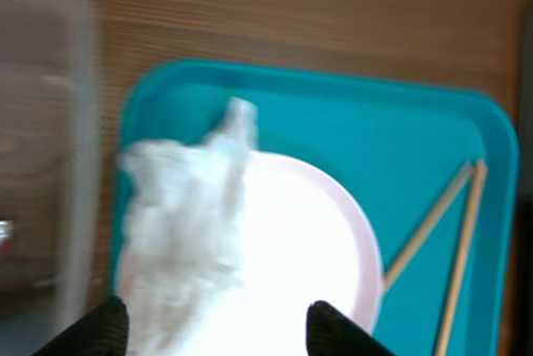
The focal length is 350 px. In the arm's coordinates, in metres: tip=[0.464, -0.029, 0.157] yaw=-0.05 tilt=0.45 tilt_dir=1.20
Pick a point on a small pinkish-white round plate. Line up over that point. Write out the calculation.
Small pinkish-white round plate: at (310, 244)
Going straight down, the gripper lands at: (186, 238)
Gap right in the image ~ 0.097 m
Gap up in the image ~ -0.010 m
Image right, in the arm's axes = (cos(yaw), sin(yaw)) = (cos(-0.05), sin(-0.05)) = (0.999, -0.050)
Image up, in the arm's axes = (-sin(yaw), cos(yaw)) = (0.050, 0.999)
Move = gap right * image right + gap up * image up = 0.097 * (0.999, -0.050) + (-0.010) * (0.050, 0.999) = (0.096, -0.015) m
Goal = tip + move = (0.464, -0.029) + (0.096, -0.015) = (0.560, -0.044) m
Distance to move = sqrt(0.096**2 + (-0.015)**2) = 0.097 m
Already lined up (within 0.02 m)? 0.097 >= 0.02, so no
